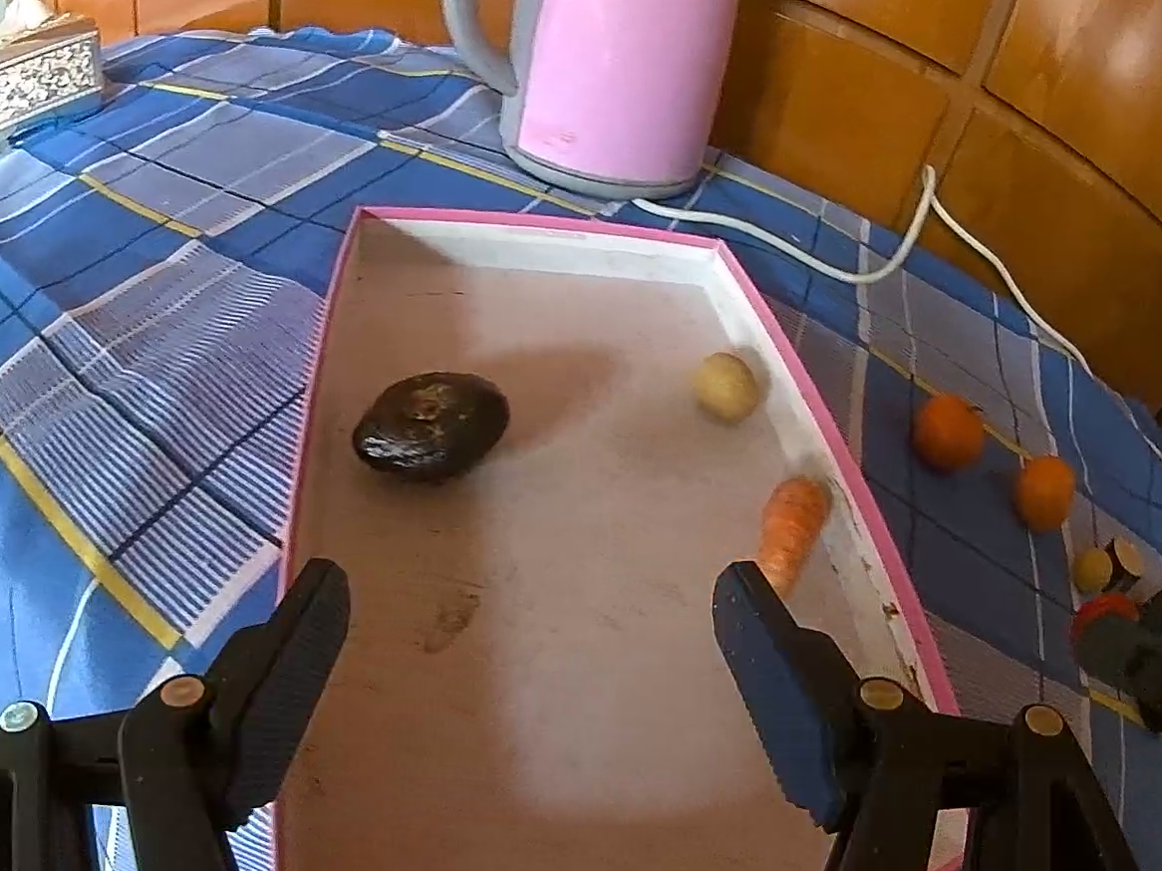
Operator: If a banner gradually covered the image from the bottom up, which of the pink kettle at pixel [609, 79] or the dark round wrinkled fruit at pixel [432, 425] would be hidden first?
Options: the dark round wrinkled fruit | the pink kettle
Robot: the dark round wrinkled fruit
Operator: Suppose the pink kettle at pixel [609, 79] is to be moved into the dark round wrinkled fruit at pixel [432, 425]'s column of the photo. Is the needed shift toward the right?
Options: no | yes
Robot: no
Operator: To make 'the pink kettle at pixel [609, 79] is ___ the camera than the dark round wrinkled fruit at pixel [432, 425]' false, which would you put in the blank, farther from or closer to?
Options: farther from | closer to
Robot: closer to
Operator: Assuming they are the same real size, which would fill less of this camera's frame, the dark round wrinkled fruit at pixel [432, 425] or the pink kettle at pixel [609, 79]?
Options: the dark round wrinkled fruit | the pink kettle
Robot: the pink kettle
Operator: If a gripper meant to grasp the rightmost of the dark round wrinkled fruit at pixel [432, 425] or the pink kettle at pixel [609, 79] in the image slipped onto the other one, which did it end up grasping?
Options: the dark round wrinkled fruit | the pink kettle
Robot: the dark round wrinkled fruit
